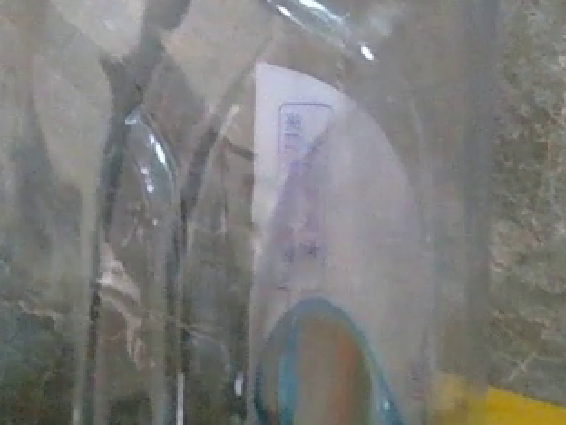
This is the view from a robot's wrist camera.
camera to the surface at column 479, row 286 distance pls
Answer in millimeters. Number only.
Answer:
103
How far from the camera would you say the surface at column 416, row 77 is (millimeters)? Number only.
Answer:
99
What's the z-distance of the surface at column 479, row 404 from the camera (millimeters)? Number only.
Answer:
88
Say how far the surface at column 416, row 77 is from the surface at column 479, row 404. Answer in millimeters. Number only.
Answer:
42
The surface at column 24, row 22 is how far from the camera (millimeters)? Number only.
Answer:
89
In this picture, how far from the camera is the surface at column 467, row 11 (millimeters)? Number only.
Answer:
100
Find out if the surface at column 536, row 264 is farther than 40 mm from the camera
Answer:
yep
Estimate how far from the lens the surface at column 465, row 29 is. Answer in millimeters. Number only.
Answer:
100
